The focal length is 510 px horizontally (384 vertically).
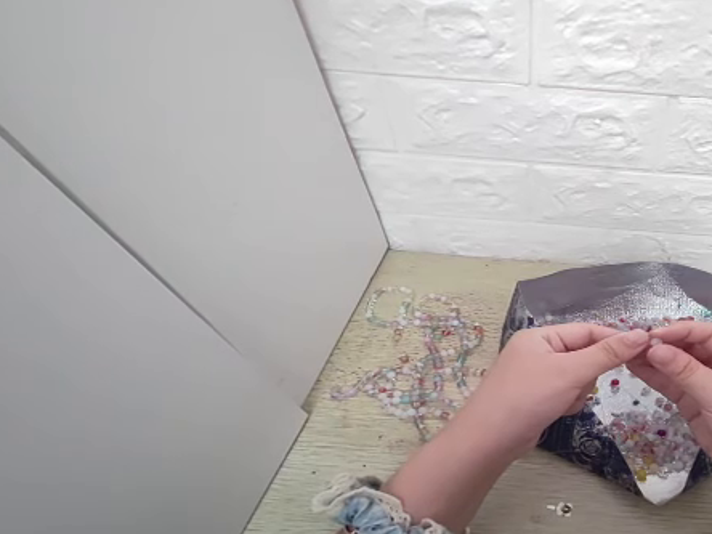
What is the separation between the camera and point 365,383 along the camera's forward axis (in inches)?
15.30

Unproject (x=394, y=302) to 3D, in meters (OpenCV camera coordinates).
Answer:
(0.030, 0.039, 0.455)

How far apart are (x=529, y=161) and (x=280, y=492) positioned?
0.343 meters

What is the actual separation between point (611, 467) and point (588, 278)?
192mm

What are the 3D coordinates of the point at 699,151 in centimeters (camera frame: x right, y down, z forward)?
(23.5, -11.7, 32.2)

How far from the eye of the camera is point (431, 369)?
38.3 centimetres

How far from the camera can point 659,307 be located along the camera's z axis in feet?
1.201

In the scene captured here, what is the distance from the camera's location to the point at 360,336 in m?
0.431

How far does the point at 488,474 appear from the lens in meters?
0.225

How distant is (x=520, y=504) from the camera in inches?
11.17

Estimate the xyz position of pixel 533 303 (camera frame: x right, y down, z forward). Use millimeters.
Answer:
(137, 37, 403)

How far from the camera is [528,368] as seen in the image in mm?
233

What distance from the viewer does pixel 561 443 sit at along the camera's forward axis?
0.958 feet

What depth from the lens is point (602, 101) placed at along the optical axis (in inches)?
12.88

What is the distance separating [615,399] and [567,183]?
0.748ft

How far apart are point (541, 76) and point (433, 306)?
0.801 feet

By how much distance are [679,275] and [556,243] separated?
0.128 m
